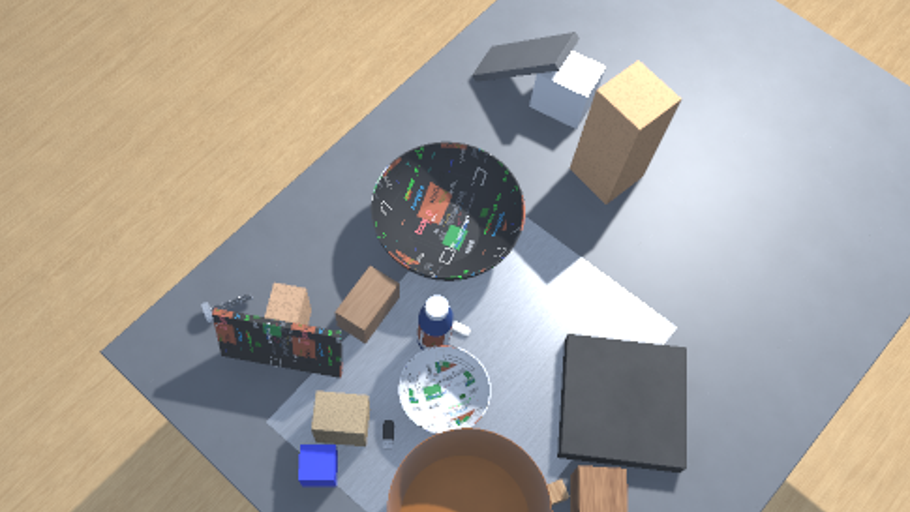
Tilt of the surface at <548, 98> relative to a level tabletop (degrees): 90°
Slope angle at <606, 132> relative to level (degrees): 90°
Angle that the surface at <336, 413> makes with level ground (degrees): 0°
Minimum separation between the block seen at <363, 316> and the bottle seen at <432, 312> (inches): 2.0 inches
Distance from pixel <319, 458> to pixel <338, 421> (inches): 2.2 inches
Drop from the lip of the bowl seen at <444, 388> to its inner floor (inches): 1.8 inches
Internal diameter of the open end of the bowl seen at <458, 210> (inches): 8.3 inches
